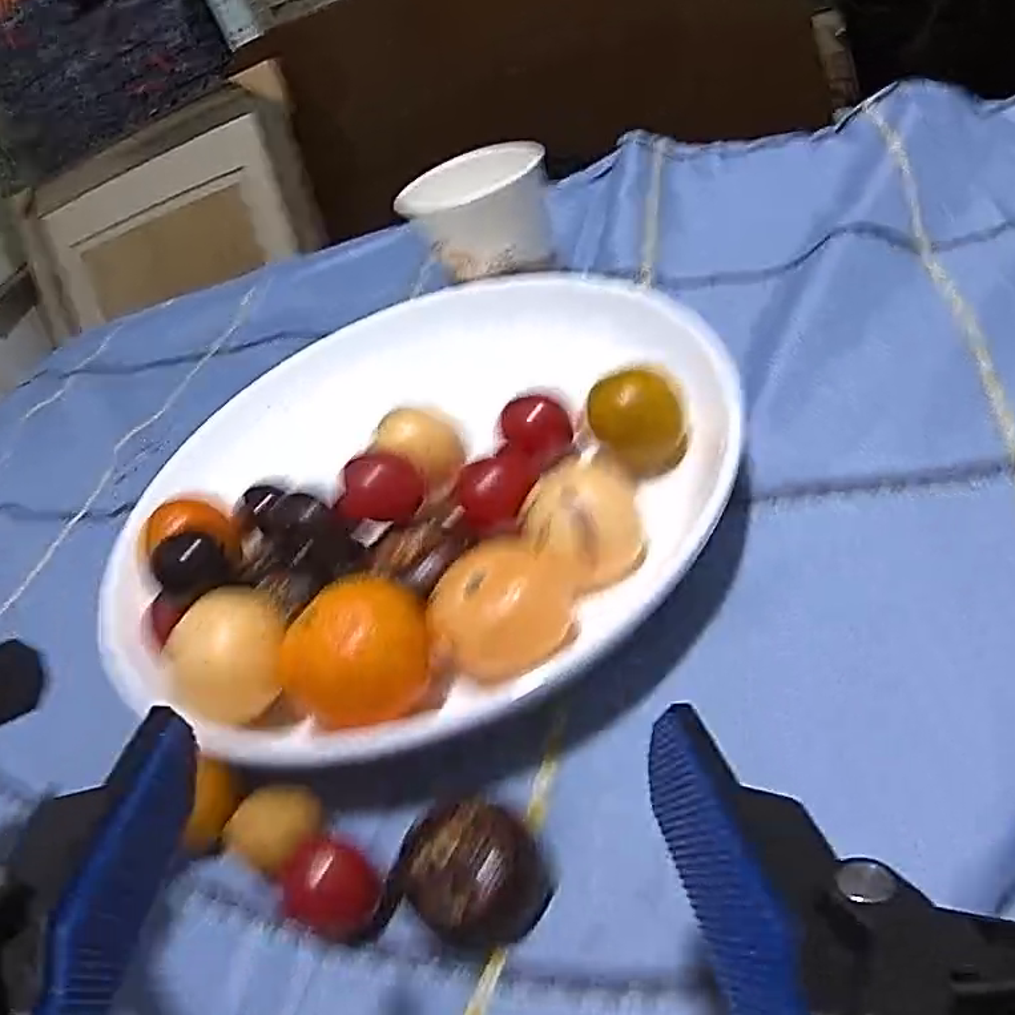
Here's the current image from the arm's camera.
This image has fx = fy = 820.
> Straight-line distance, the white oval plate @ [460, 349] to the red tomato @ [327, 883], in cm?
26.0 centimetres
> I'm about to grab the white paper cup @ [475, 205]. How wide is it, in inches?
2.4 inches
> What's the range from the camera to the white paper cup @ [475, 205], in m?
0.356 metres
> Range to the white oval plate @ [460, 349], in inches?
15.1 inches
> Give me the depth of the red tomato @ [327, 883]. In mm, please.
191 millimetres
